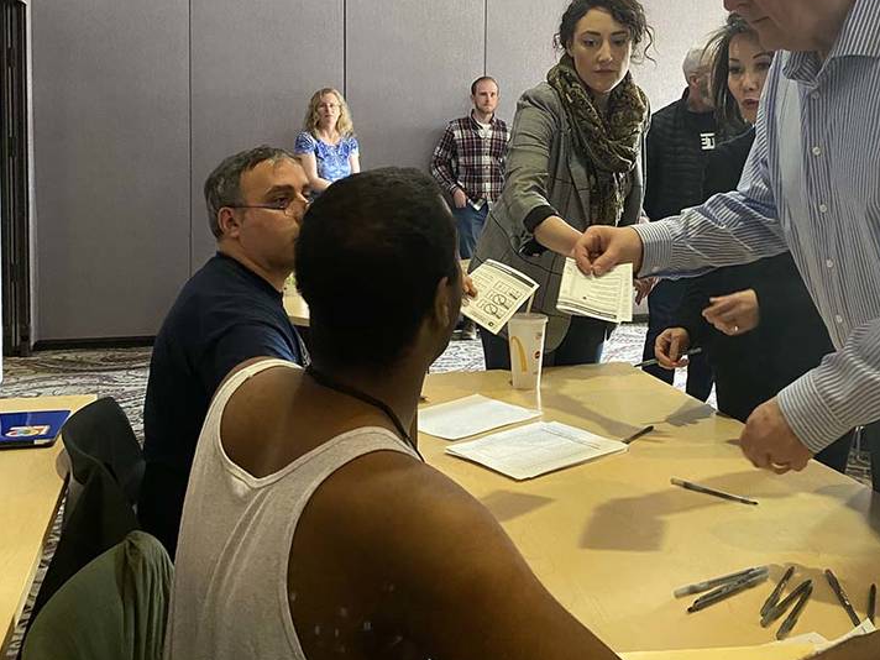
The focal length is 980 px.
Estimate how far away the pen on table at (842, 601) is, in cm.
119.7
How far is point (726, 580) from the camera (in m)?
1.237
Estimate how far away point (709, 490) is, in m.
1.564
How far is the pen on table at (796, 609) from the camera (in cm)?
116.9
